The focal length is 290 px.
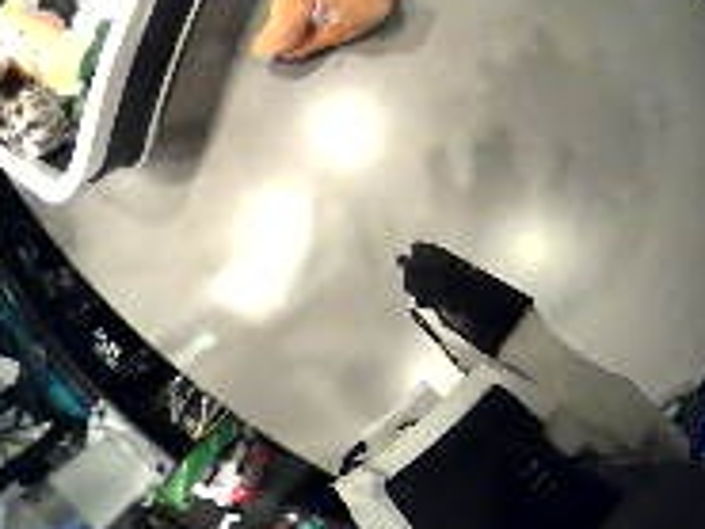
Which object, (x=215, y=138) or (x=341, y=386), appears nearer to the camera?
(x=215, y=138)

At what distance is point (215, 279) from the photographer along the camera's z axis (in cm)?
28.0

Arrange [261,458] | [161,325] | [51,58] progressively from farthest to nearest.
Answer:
[261,458] → [161,325] → [51,58]

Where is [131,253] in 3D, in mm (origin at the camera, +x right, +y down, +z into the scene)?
(-269, -6, 286)

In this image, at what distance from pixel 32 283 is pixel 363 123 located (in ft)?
1.948

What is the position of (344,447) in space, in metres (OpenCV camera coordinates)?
(0.000, 0.211, 0.307)

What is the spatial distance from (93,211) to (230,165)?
23.2 cm

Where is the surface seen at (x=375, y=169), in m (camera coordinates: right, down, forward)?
(0.022, -0.082, 0.244)

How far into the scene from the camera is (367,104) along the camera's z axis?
0.232 metres

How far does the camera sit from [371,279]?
0.867ft

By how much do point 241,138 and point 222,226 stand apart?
3.60 inches

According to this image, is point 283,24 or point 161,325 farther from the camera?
point 161,325

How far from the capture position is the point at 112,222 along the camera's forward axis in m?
0.281

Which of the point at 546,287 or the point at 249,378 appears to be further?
the point at 249,378

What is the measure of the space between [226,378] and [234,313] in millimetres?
87

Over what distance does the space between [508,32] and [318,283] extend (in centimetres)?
30.5

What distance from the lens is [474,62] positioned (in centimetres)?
21.5

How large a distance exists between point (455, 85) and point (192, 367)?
1.357 feet

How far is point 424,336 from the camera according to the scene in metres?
0.271

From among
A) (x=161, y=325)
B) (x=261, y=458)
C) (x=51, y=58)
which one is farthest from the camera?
(x=261, y=458)

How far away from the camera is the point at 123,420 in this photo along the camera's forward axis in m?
0.272

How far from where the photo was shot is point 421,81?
0.223 m

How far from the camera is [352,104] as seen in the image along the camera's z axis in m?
0.232
